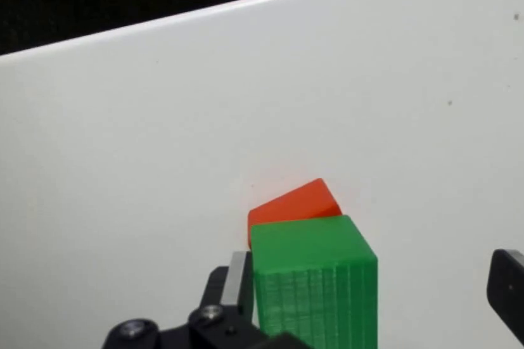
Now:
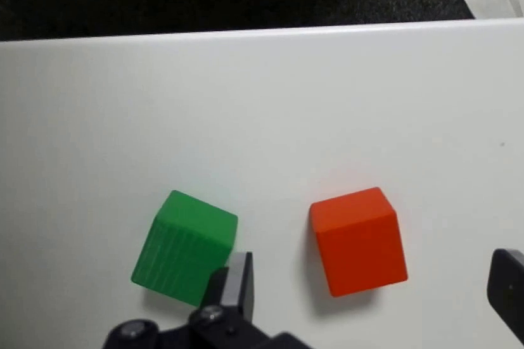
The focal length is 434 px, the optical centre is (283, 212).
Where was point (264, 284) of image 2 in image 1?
hidden
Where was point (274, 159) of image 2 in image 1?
[193, 169]
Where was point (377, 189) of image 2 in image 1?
[320, 181]
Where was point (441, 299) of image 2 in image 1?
[421, 290]
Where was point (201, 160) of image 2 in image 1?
[110, 187]
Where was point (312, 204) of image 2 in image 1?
[250, 212]
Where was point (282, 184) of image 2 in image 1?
[211, 196]
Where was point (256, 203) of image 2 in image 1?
[185, 223]
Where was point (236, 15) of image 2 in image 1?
hidden
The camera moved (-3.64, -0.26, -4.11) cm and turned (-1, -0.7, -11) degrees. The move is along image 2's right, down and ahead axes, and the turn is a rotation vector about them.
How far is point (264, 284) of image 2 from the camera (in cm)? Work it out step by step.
Same point in image 1: hidden, so can't triangulate
Depth ≈ 32.6 cm
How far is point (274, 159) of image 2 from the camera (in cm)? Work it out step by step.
Same point in image 1: (193, 169)
Lens distortion: small
Without the rotation = (193, 169) rotated by (1, 0.7, 11) degrees = (209, 146)
Parallax in x = 209 − 274 = -65 px
Pixels from centre = 209 − 283 = -74 px
Depth = (focal length × move right − pixels from centre × move ahead) ÷ parallax = (434 × (-3.64) − (-74) × (-4.11)) ÷ (-65) = (-1579.76 − 304.14) ÷ (-65) = -1883.9 ÷ (-65) = 29.0 cm
